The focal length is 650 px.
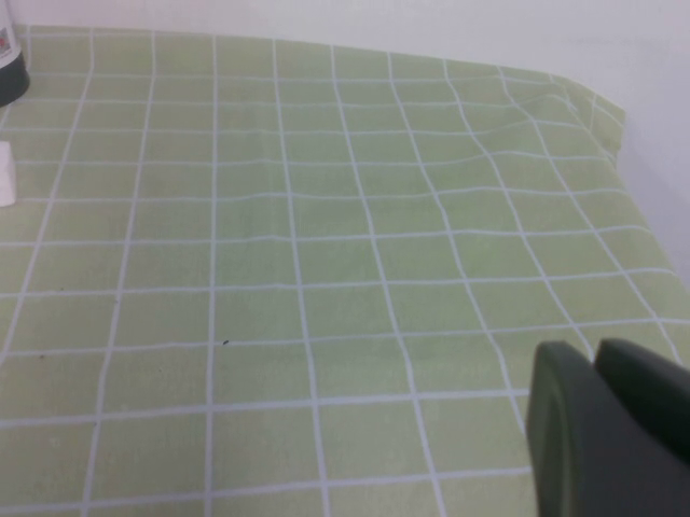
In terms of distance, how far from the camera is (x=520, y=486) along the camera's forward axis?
293 millimetres

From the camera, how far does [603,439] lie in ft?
0.270

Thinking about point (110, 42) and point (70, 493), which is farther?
point (110, 42)

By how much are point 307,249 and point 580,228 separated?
0.610 feet

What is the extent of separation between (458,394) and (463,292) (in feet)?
0.243

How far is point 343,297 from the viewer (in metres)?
0.366

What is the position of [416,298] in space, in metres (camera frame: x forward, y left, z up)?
(0.371, -0.046, -0.019)

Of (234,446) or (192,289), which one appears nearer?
(234,446)

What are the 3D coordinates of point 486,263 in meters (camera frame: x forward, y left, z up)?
(0.400, -0.093, 0.002)

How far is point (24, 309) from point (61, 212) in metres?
0.079

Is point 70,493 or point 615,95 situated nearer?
point 70,493

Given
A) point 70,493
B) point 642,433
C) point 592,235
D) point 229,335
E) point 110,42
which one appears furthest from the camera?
point 110,42

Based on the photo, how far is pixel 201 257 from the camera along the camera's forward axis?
37.7 centimetres

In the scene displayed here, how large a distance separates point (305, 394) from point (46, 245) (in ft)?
0.576

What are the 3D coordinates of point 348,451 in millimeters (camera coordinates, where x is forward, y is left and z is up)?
(296, -6, -85)

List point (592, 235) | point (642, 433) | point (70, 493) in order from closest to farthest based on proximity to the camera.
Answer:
point (642, 433), point (70, 493), point (592, 235)

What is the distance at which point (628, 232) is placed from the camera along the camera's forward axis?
1.426 feet

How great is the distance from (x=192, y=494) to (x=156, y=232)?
0.170 metres

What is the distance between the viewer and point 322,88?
528 millimetres

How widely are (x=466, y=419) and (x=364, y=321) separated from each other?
0.248ft

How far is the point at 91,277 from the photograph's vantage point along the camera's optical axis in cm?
35.6

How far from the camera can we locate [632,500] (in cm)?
6.7

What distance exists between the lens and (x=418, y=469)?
29.3 cm
